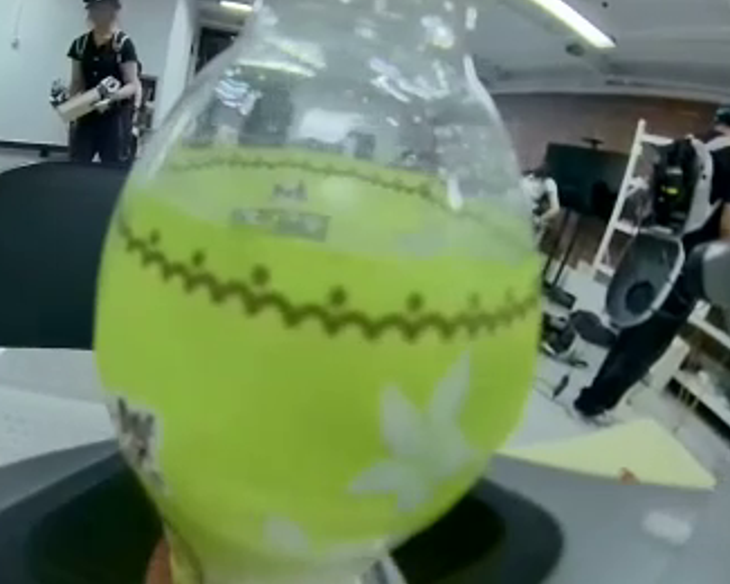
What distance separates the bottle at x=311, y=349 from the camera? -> Approximately 60 mm.
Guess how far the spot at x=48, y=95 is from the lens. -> Approximately 2236 mm.
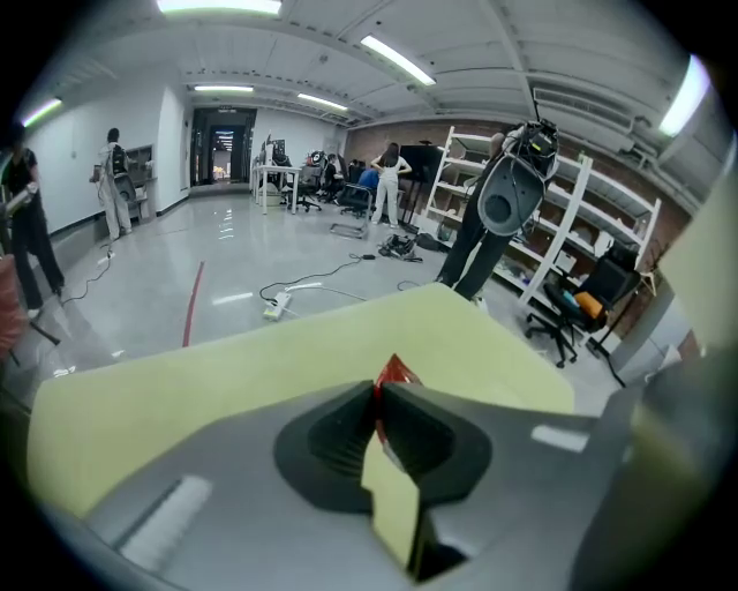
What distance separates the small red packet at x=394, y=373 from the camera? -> Approximately 118 mm.
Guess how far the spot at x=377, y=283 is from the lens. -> Approximately 1325 mm.
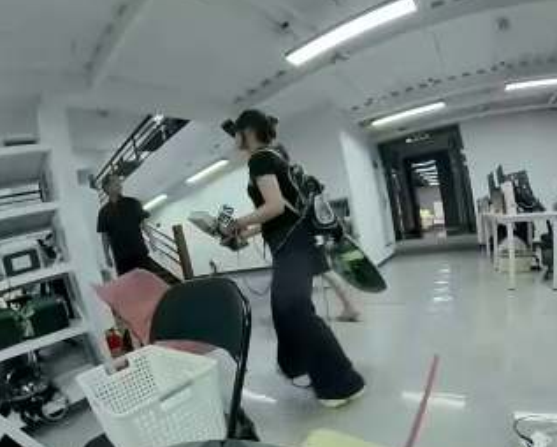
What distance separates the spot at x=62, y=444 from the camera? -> Approximately 846 mm.
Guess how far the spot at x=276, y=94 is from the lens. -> Approximately 3499 mm.
